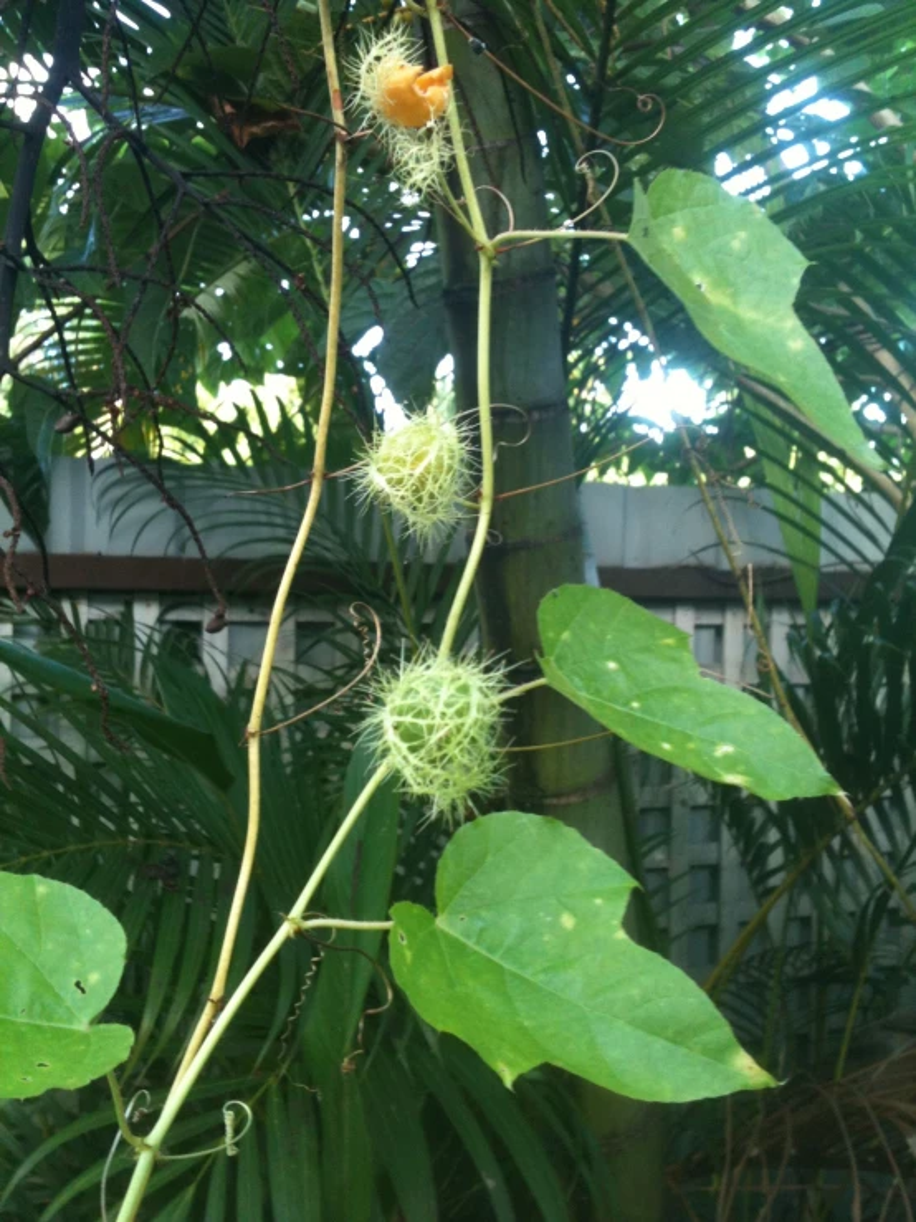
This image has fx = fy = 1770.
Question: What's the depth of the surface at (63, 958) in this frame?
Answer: around 36.6cm

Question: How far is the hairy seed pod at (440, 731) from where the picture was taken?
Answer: around 42.4cm

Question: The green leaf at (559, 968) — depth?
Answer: around 37.2cm

